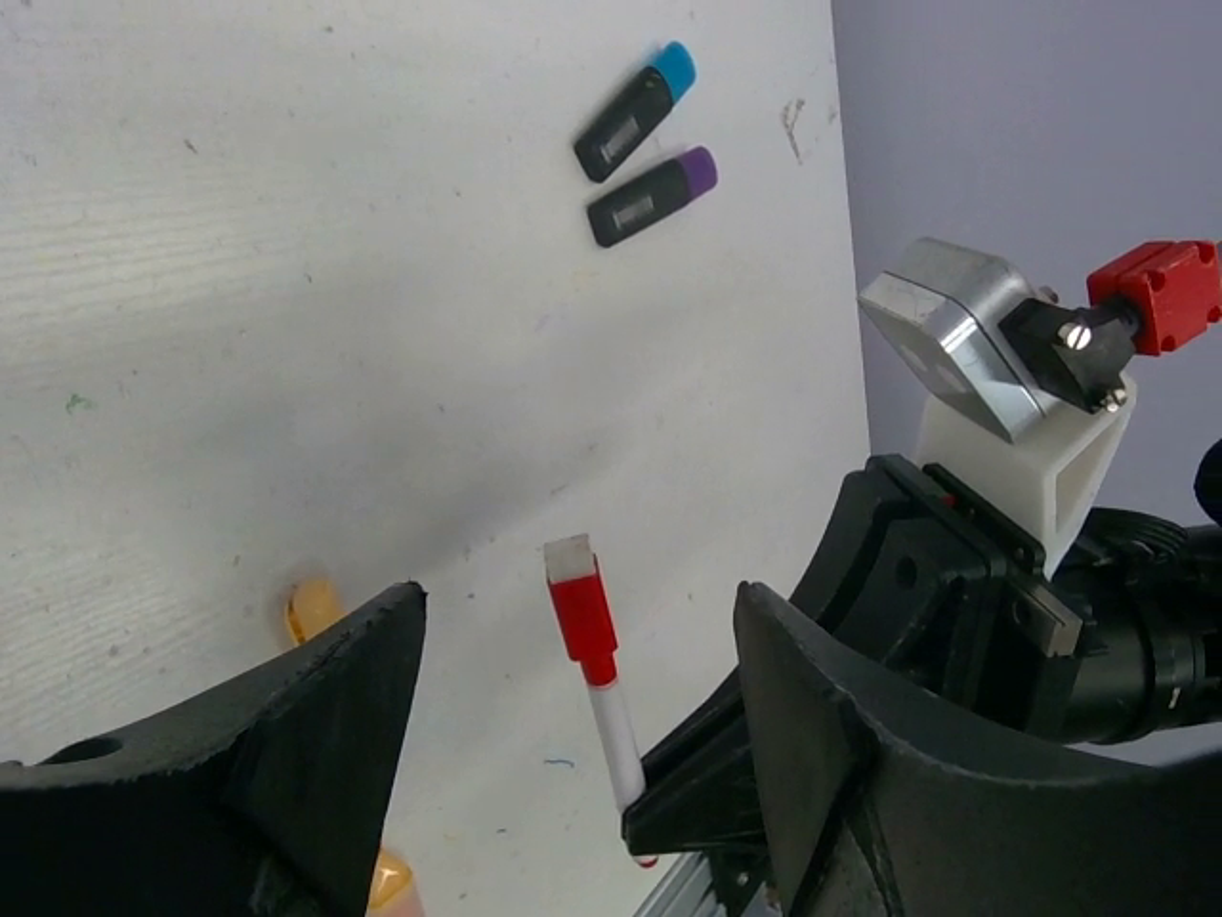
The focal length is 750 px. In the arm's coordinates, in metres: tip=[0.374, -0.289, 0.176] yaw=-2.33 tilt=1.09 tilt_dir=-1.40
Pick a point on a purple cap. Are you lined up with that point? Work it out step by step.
Purple cap: pixel (697, 163)
Where the gripper would land, going straight down: (233, 517)
Error right in the image ≈ 0.252 m
Error up in the image ≈ 0.184 m
Image right, in the arm's axes = (cos(yaw), sin(yaw)) = (cos(-2.33), sin(-2.33)) = (-0.688, -0.725)
Image up, in the arm's axes = (-sin(yaw), cos(yaw)) = (0.725, -0.688)
Move = error right · image right + error up · image up = 0.252 · (-0.688, -0.725) + 0.184 · (0.725, -0.688) = (-0.040, -0.309) m
Goal = tip + move = (0.374, -0.289) + (-0.040, -0.309) = (0.334, -0.598) m
Length of the move = √((-0.040)² + (-0.309)²) = 0.312 m
Lined up (within 0.02 m)? 0.312 ≥ 0.02, so no
